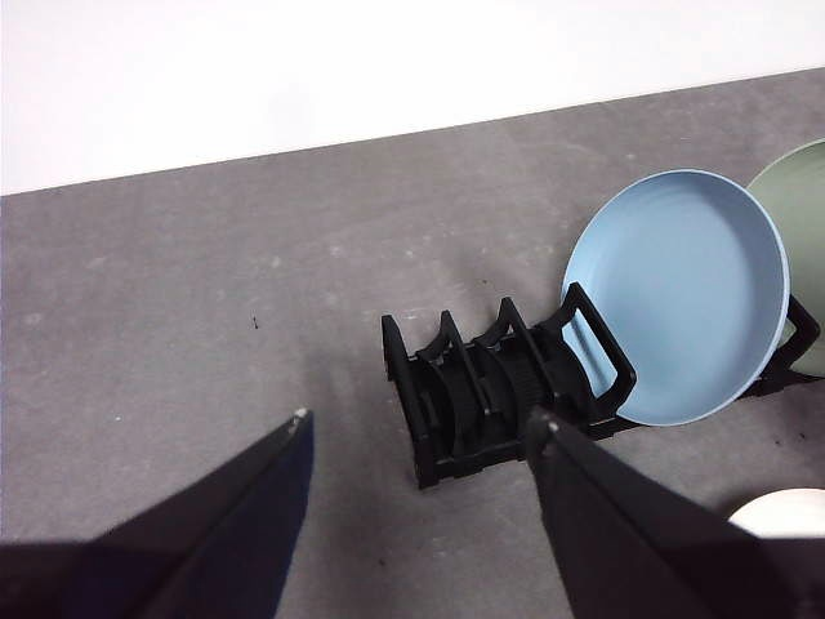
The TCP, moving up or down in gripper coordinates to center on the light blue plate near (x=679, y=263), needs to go 5.9 centimetres down.
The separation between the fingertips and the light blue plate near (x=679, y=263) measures 40.7 centimetres.
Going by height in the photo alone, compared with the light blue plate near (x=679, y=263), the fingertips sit lower.
